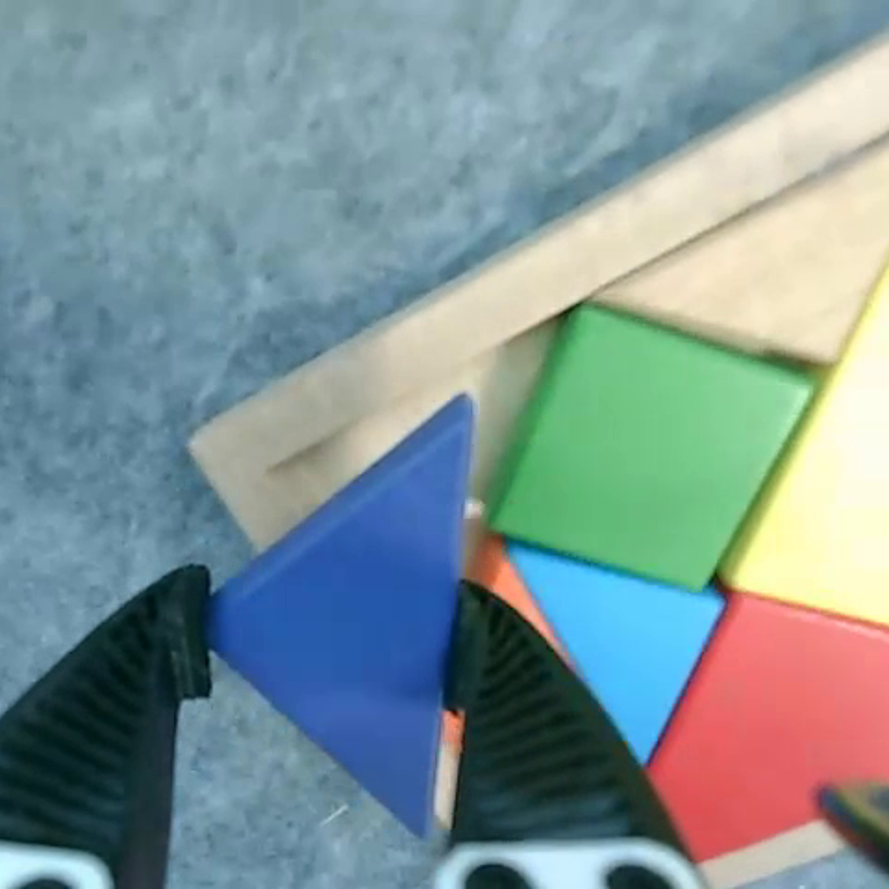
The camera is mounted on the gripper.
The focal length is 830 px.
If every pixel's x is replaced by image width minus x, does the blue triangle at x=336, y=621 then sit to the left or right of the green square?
right
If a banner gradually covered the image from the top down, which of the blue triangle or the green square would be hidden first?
the green square
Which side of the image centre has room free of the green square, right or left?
left
